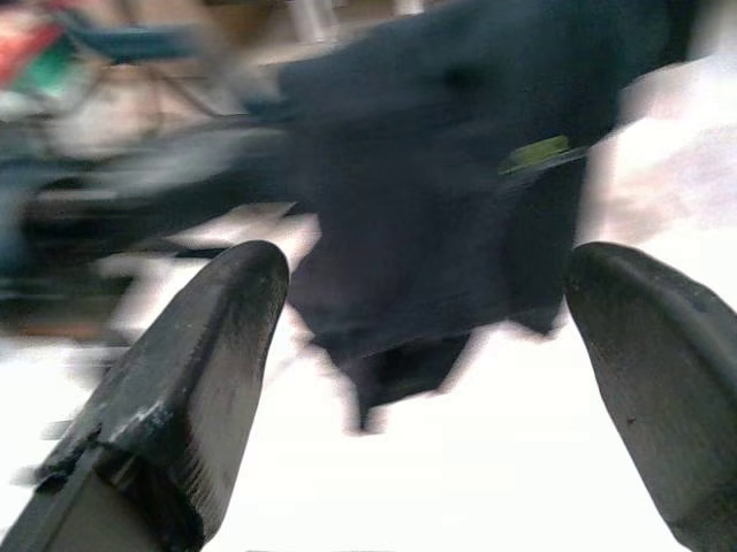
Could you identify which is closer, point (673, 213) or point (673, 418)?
point (673, 418)

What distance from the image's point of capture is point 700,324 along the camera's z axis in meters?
0.067

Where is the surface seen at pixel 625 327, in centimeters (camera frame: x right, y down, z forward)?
(4.4, 1.0, 8.0)

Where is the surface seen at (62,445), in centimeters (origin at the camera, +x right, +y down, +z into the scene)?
(-4.7, 2.7, 7.1)

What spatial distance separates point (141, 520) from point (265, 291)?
0.144 ft

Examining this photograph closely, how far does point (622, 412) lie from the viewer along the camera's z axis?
3.17 inches

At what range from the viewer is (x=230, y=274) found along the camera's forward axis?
0.262 ft

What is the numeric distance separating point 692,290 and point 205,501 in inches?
3.42

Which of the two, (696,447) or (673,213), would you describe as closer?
(696,447)

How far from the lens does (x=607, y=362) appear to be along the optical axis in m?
0.083

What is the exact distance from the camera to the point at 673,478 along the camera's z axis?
0.068 meters

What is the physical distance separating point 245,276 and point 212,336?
19 millimetres

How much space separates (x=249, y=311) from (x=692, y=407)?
0.066m

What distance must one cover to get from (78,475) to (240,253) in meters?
0.044

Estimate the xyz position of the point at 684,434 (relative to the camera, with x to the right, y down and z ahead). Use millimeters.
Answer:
(45, 23, 66)

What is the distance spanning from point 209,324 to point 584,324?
7.1cm

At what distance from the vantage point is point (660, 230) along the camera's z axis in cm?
97.8

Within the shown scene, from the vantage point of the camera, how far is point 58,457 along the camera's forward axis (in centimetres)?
6.9

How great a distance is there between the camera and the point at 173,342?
0.213 feet

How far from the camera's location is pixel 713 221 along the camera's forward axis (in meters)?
0.970
